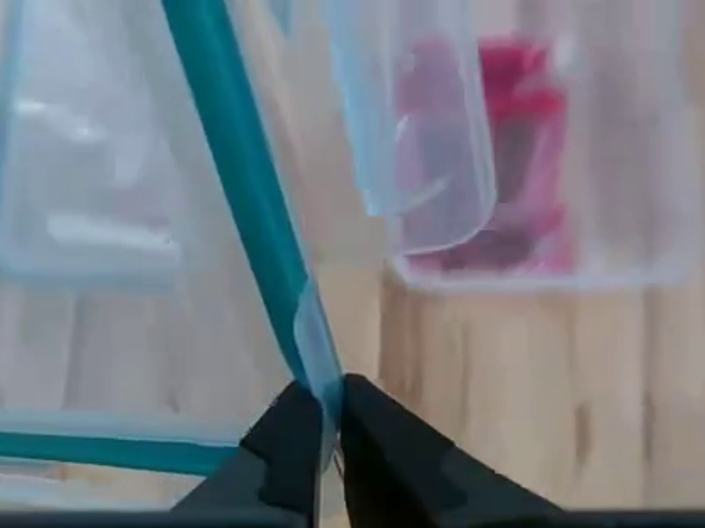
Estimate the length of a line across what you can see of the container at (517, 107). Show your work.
Real span ~ 24.5 cm
Edge pixels: (349, 145), (695, 145)
Span in the image = 695 - 349 = 346 px
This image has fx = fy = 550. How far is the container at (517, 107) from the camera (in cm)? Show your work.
Distance = focal length * real span / span in the image = 550 * 24.5 / 346 = 38.9 cm
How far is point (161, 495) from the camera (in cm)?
38.2
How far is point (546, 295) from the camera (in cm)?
37.7
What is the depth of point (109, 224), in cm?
37.8
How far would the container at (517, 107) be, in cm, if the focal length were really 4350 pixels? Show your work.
Distance = focal length * real span / span in the image = 4350 * 24.5 / 346 = 308.0 cm
